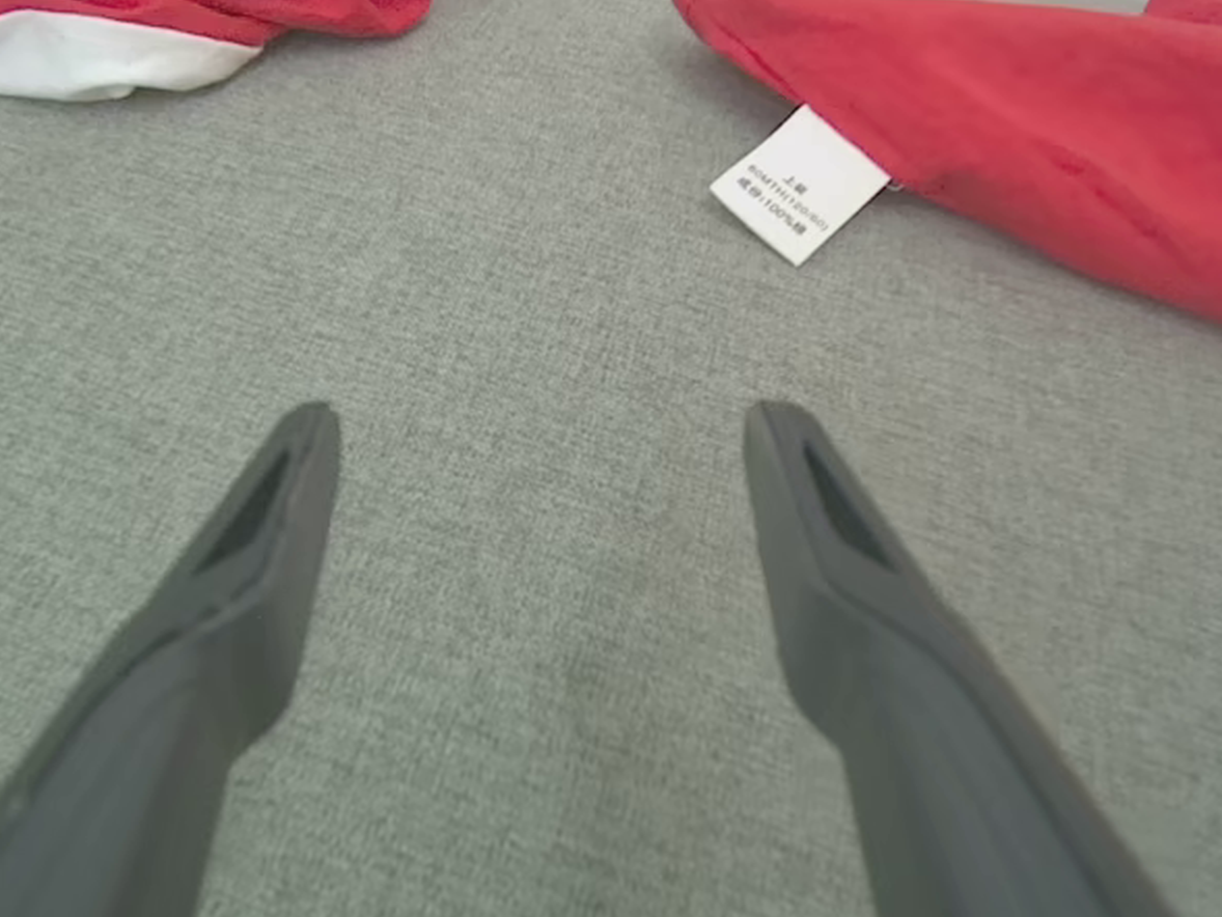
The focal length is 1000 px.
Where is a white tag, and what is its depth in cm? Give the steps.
Position in the image: (810, 177)
Edges: (762, 144), (839, 225)
Apparent size = sqrt((839 - 762)^2 + (225 - 144)^2) = 112 px
Actual size ≈ 2.5 cm
Depth = focal length * actual size / apparent size = 1000 * 2.5 / 112 = 22.3 cm
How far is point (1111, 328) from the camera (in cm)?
21.4
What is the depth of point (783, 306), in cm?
20.7
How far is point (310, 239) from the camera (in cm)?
20.4
